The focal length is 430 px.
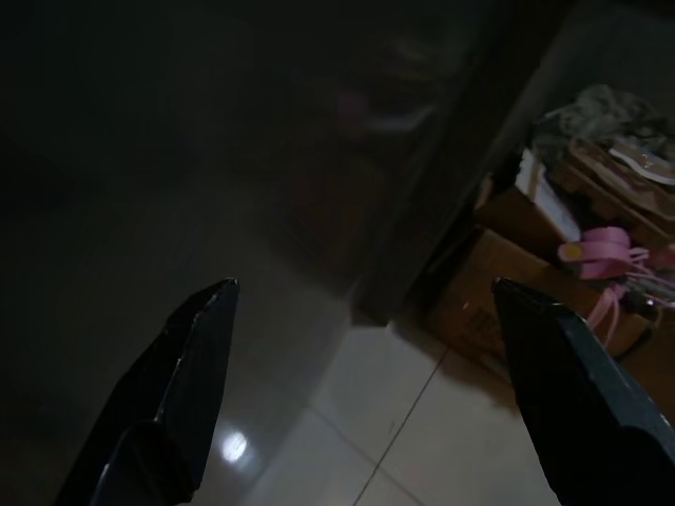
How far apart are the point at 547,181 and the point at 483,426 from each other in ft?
1.735

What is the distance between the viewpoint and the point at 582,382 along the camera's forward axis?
0.071m

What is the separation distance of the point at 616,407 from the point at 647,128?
1.422m

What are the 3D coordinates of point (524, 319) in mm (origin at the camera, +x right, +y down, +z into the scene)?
(40, 14, 92)

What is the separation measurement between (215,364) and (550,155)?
129.2 cm

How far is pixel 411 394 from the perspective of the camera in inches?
34.79

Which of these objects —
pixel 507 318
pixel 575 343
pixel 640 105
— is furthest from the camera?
pixel 640 105

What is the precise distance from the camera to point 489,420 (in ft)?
2.927

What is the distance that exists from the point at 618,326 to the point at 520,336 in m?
0.817

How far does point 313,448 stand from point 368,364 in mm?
209

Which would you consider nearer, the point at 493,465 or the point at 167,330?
the point at 167,330

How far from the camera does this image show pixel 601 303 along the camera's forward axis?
2.504 ft

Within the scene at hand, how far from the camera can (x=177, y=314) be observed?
8.6 centimetres

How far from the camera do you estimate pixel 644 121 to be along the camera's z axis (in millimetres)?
1189

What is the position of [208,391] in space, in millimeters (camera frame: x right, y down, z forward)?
(-27, 28, 86)

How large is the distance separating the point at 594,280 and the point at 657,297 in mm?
144

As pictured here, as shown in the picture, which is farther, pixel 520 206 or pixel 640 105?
pixel 640 105

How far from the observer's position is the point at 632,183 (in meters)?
0.967

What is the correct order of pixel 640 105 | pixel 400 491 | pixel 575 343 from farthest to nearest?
pixel 640 105 > pixel 400 491 > pixel 575 343

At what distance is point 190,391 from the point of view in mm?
76

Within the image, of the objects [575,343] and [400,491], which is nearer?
[575,343]

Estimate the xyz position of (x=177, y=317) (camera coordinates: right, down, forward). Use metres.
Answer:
(-0.033, 0.013, 0.085)

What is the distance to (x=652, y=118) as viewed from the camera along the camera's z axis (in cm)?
120.4
